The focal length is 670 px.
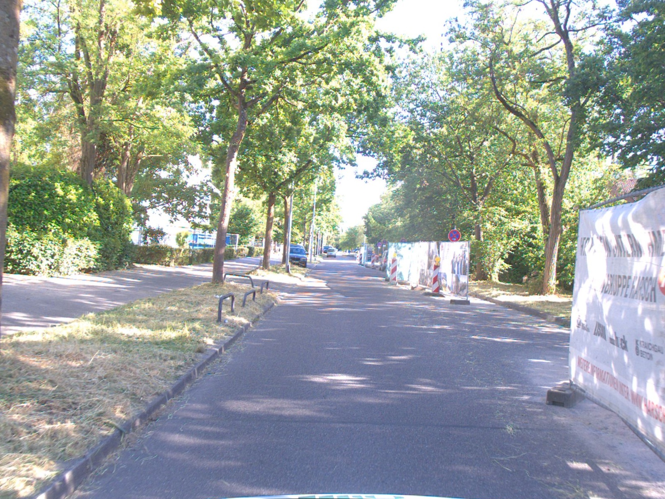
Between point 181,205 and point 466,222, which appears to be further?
point 466,222

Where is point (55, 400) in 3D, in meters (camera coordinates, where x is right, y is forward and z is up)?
(-2.24, 5.37, -1.16)

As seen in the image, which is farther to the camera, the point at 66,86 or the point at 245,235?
the point at 245,235

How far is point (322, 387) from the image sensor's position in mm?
7574

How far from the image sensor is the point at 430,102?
34.1 meters

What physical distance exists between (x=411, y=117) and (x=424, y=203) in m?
10.9

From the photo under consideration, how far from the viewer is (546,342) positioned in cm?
1255

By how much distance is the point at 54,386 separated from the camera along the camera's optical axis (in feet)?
18.7

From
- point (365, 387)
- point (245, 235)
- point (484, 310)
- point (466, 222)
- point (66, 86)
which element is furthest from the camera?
point (245, 235)

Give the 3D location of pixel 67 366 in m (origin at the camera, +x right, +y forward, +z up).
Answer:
(-2.58, 6.46, -1.09)

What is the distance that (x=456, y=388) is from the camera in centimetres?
773

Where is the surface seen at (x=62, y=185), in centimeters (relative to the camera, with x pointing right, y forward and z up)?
(-847, 2084, 191)

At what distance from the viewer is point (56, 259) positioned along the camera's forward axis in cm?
1894

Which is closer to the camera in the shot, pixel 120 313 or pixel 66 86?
pixel 120 313

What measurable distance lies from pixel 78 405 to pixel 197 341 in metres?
4.18

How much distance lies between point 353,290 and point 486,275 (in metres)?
12.2

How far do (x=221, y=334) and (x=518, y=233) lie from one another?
88.1ft

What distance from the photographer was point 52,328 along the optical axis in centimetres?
990

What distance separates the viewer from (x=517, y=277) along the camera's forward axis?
38.3 metres

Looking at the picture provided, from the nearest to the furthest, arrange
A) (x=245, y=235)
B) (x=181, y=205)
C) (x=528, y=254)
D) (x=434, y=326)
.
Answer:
(x=434, y=326), (x=528, y=254), (x=181, y=205), (x=245, y=235)

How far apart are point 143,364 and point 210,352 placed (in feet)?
5.91

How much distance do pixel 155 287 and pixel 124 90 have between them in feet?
26.7

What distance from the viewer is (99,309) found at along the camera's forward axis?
13.2 m
